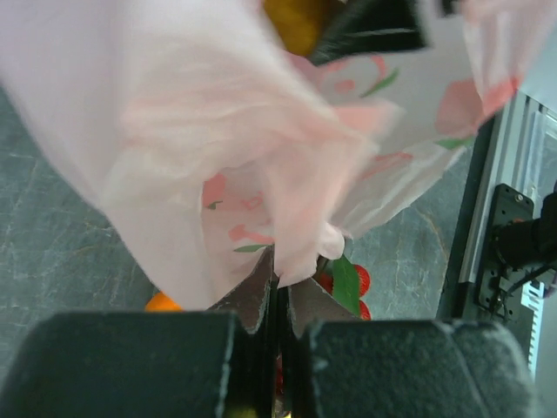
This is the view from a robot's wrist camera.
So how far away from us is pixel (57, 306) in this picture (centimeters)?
32.5cm
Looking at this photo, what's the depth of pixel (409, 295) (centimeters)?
43.7cm
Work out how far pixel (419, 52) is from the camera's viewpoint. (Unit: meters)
0.218m
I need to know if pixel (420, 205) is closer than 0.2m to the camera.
no
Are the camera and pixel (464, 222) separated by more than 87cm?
no
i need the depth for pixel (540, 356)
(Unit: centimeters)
46.6cm
